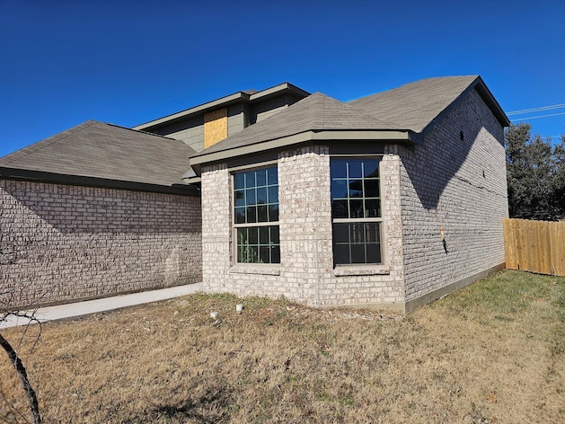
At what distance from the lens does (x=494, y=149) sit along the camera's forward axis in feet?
49.5

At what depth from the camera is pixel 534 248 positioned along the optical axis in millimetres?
13606

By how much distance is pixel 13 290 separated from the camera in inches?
317

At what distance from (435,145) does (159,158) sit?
921 cm

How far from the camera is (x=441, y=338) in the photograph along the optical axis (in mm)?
5829

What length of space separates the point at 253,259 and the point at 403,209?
3497 mm

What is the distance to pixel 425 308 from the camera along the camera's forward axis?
7704mm

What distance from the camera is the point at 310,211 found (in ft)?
23.8

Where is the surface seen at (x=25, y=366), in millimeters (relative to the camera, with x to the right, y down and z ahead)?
(-3257, 1964, 4594)

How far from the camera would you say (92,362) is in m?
4.78

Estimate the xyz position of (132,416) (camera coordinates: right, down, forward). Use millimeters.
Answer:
(-1443, 1965, 3484)

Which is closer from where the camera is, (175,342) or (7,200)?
(175,342)

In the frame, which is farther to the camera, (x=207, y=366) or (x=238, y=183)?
(x=238, y=183)

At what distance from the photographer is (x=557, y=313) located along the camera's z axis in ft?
24.4

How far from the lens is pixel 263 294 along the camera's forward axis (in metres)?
7.87

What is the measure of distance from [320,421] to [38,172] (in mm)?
8363

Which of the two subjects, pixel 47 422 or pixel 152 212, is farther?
pixel 152 212

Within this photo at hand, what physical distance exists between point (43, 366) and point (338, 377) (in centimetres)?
373

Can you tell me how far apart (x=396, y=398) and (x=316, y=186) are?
13.8 ft

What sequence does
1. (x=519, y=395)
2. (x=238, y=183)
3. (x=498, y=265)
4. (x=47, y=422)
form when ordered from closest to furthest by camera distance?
(x=47, y=422), (x=519, y=395), (x=238, y=183), (x=498, y=265)

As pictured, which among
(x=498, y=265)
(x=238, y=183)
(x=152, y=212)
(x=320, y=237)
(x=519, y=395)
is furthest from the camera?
(x=498, y=265)

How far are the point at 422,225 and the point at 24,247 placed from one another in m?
9.05

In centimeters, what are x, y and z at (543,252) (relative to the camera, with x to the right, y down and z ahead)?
(949, 148, 1313)
